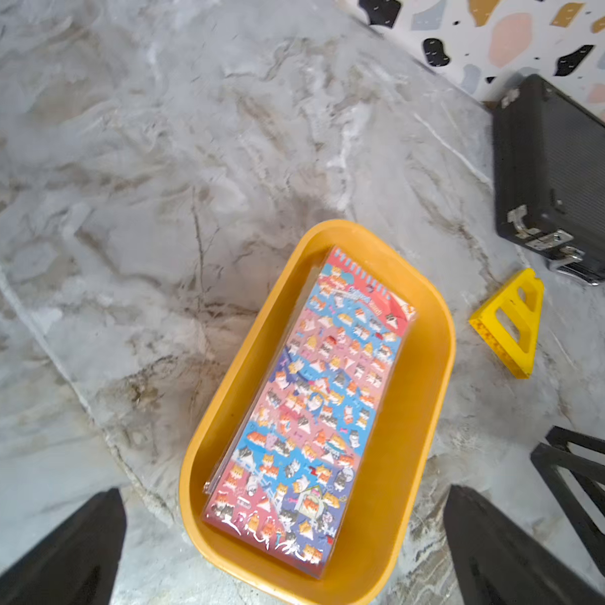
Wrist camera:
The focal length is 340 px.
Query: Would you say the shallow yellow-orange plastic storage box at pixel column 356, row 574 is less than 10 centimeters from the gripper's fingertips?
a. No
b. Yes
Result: a. No
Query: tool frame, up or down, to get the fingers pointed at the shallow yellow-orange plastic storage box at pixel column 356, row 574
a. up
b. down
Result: b. down
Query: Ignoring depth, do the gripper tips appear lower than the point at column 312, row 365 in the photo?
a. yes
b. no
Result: a. yes
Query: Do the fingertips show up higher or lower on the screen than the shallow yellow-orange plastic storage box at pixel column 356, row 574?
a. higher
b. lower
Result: a. higher
